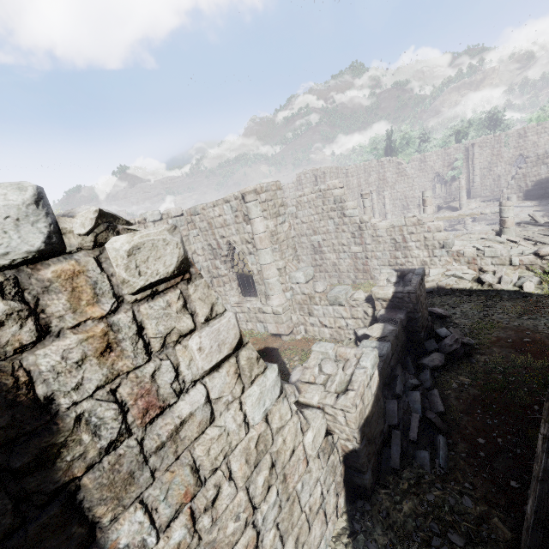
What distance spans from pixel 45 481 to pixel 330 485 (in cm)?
443

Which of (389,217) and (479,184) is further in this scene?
(479,184)

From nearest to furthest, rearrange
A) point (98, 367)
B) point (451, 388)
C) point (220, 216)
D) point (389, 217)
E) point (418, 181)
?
point (98, 367) → point (451, 388) → point (220, 216) → point (389, 217) → point (418, 181)

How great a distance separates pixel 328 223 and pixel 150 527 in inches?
621

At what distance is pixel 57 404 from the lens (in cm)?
175

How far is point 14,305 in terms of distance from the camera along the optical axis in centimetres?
160

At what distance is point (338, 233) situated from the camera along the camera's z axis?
16.3 metres

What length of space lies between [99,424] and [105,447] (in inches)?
7.2

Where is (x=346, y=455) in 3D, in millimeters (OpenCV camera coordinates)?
(1300, 3292, 4980)

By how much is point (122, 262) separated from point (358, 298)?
349 inches

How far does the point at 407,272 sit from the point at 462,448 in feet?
16.9

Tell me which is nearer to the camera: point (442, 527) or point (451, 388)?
point (442, 527)

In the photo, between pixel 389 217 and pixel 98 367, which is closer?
pixel 98 367

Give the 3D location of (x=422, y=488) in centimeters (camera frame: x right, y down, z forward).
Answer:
(269, 389, 498)

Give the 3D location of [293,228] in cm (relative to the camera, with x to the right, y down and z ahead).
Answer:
(128, -304, 1820)

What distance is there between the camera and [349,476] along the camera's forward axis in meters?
5.06

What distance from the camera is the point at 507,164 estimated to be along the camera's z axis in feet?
106

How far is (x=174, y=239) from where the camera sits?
2377 mm

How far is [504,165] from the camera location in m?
32.4

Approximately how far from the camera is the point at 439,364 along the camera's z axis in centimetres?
772

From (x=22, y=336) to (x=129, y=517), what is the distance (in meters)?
1.59

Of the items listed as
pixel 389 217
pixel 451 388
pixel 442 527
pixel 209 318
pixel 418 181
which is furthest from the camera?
pixel 418 181

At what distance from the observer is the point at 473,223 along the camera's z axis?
21.4 meters
